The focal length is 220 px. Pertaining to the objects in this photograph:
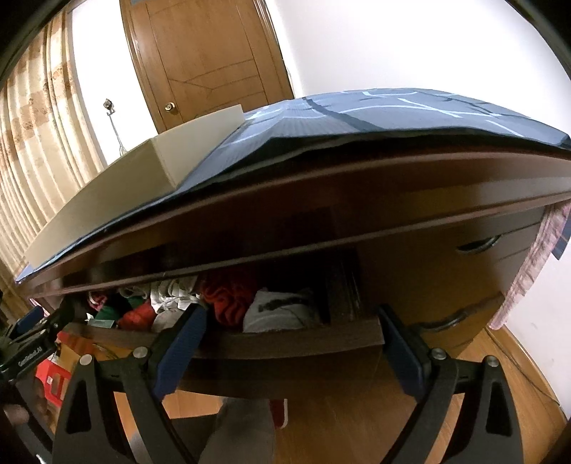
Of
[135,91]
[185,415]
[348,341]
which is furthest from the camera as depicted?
[135,91]

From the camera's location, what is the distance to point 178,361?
0.076 meters

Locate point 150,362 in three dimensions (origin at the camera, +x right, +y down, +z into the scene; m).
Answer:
(-0.051, 0.043, 0.061)

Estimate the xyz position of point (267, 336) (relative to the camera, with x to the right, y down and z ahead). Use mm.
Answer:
(-10, 43, 99)

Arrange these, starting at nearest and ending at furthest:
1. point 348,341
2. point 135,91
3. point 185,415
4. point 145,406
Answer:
point 145,406, point 348,341, point 185,415, point 135,91

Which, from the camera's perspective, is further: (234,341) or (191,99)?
(191,99)

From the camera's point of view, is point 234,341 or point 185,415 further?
point 185,415

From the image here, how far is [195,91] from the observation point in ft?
3.485

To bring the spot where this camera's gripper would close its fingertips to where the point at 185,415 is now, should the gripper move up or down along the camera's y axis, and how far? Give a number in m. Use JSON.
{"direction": "down", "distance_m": 0.669}

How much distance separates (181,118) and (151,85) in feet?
1.125

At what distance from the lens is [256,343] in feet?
0.318

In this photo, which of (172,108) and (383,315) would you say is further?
(172,108)

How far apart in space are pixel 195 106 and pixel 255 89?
41.5cm

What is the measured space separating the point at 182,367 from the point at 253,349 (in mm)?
35

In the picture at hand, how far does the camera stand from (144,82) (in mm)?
872

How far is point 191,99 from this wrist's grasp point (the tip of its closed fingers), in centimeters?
150.3

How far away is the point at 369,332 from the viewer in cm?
8.7

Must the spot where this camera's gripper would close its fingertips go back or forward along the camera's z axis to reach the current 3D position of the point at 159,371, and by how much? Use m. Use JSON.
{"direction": "back", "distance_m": 0.069}

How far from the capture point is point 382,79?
0.590 metres

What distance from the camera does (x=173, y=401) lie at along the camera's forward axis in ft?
2.245

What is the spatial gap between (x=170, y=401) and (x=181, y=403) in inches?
2.65

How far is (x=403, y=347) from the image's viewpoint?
7.4 centimetres

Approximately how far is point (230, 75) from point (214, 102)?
8.37 inches

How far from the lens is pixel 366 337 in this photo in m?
0.086

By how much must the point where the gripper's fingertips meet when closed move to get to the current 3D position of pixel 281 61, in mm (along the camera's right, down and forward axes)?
(-48, -1310, 994)

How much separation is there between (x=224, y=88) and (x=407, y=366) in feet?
5.172

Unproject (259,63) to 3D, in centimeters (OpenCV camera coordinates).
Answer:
(-19.4, -122.0, 109.2)
